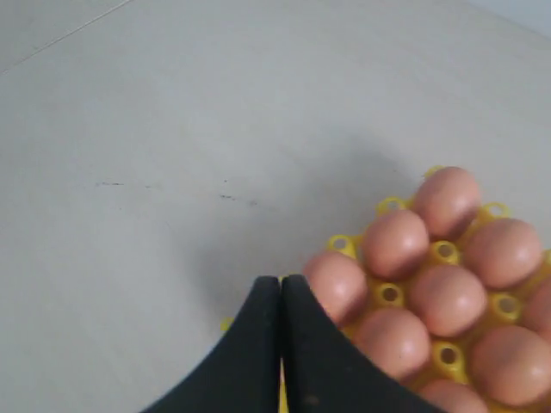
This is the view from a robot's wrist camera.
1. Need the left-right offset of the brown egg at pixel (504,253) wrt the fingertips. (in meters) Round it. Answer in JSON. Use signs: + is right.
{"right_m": 0.14}
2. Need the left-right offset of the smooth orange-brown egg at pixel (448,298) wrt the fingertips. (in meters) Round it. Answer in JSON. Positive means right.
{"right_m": 0.10}
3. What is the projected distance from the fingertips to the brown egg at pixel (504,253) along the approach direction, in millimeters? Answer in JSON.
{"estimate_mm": 125}
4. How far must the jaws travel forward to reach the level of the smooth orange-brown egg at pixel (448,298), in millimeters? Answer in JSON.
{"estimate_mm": 105}
